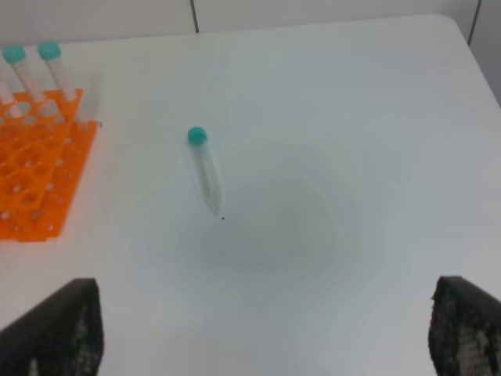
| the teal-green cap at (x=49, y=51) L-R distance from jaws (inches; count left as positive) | 7.5 |
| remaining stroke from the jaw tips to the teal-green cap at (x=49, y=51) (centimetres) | 39.8 |
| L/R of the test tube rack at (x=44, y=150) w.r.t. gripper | left |
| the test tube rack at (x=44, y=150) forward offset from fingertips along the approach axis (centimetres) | 34.5 |
